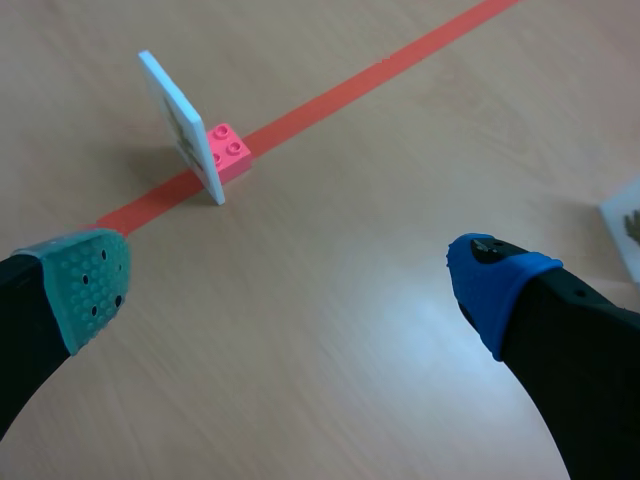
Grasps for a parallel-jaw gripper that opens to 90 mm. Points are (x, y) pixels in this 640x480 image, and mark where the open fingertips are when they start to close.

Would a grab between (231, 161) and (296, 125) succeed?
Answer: No

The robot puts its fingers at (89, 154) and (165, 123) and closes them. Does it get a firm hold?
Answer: No

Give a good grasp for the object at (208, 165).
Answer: [[158, 132], [204, 109]]

